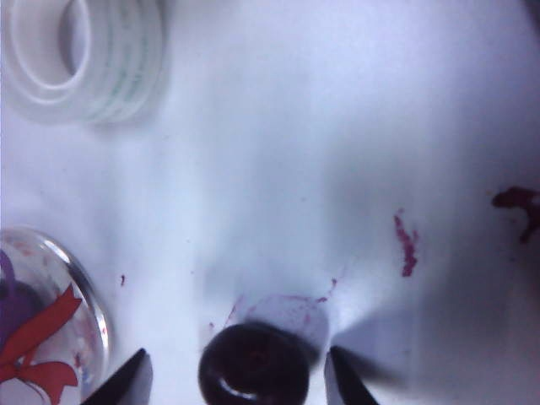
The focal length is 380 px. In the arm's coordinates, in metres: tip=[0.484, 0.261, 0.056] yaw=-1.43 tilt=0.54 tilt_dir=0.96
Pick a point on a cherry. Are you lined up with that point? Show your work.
Cherry: pixel (252, 368)
Going straight down, the gripper lands at: (238, 350)
Error right in the picture ≈ 0.005 m
Error up in the picture ≈ -0.003 m
Picture right, in the arm's axes = (cos(yaw), sin(yaw)) = (cos(-1.43), sin(-1.43)) = (0.140, -0.990)
Picture up, in the arm's axes = (-sin(yaw), cos(yaw)) = (0.990, 0.140)
Move = error right * picture right + error up * picture up = 0.005 * (0.140, -0.990) + (-0.003) * (0.990, 0.140) = (-0.002, -0.005) m
Goal = tip + move = (0.484, 0.261) + (-0.002, -0.005) = (0.482, 0.256) m
Length of the move = sqrt((-0.002)^2 + (-0.005)^2) = 0.005 m
Lined up (within 0.02 m)? 0.005 < 0.02, so yes
